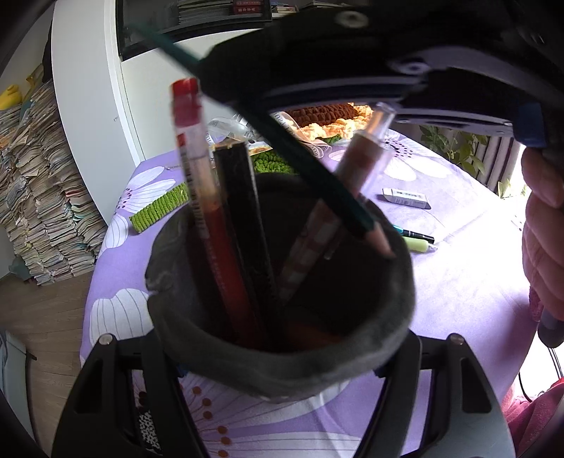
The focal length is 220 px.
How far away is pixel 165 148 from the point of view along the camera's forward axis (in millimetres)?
653

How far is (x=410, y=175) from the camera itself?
0.914 feet

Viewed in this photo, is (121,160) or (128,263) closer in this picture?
(128,263)

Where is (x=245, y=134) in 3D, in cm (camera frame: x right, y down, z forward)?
(-5.7, -14.2, 29.5)

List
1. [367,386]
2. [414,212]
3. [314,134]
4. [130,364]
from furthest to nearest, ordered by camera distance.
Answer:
[314,134] > [414,212] > [367,386] > [130,364]

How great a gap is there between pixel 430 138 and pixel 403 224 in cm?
58.7

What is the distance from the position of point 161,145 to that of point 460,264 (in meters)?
0.84

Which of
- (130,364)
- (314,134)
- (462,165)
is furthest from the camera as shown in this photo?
(462,165)

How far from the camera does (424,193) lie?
24.3 centimetres

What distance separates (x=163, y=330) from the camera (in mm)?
59

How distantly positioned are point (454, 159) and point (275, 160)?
2.145 feet

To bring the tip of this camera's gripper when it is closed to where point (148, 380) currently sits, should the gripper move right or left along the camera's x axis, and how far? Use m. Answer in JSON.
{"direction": "left", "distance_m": 0.044}

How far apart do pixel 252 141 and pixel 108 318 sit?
0.948 feet

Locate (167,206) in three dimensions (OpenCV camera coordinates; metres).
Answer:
(-0.139, -0.029, 0.231)

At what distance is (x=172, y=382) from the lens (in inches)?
2.03

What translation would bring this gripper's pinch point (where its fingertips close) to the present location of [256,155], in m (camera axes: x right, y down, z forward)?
(-0.037, -0.137, 0.151)

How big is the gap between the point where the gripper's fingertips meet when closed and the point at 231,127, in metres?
0.26

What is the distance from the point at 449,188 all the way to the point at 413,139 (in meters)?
0.74

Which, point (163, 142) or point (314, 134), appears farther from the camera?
point (163, 142)

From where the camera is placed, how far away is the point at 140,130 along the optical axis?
22.45 inches

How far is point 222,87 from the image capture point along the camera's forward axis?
38 mm

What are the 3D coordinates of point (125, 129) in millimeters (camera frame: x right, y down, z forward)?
(-516, -329, 509)

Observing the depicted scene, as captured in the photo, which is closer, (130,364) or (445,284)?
(130,364)

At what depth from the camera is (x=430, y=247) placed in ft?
0.57

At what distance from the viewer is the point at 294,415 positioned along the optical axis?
90mm

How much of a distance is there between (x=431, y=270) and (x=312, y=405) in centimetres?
14.6

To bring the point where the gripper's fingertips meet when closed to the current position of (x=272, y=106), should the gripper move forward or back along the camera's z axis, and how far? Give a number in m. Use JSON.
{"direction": "back", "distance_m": 0.084}
